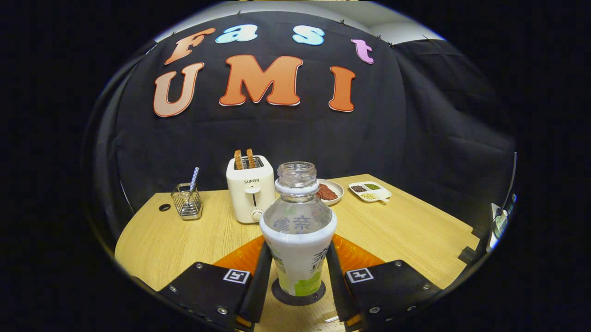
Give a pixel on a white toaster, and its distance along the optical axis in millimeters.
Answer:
(250, 189), 313 millimeters

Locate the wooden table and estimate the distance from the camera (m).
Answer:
[406, 230], 0.317 m

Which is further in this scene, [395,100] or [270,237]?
[395,100]

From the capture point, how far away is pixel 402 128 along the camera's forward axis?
0.876 metres

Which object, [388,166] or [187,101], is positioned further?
[388,166]

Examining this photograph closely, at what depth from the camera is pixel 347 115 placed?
0.693 m

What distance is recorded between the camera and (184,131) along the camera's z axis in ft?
1.517

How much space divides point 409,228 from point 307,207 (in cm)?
41.4

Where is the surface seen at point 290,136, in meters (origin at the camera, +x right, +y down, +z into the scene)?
(-0.040, -0.172, 0.628)

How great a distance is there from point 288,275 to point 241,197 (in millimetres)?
238

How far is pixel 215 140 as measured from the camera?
1.717ft

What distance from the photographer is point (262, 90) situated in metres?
0.514

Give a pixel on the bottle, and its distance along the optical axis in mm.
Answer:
[298,230], 95 mm

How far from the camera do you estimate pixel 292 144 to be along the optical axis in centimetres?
64.3

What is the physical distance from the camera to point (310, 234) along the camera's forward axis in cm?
9.4

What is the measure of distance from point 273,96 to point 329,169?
1.560ft

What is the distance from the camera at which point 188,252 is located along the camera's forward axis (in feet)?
0.713

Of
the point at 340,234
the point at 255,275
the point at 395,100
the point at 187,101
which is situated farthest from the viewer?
the point at 395,100

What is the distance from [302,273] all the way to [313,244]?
2.20 inches

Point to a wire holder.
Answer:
[187, 201]

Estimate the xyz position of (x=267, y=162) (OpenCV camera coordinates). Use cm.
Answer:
(-8.8, -2.9, 40.3)

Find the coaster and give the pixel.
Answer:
(298, 300)
